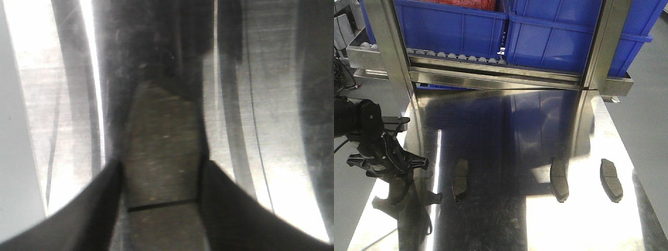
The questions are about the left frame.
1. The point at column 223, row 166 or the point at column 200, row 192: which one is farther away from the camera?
The point at column 223, row 166
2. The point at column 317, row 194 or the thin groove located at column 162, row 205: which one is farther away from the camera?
The point at column 317, row 194
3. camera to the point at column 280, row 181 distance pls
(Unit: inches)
Around 5.0 inches
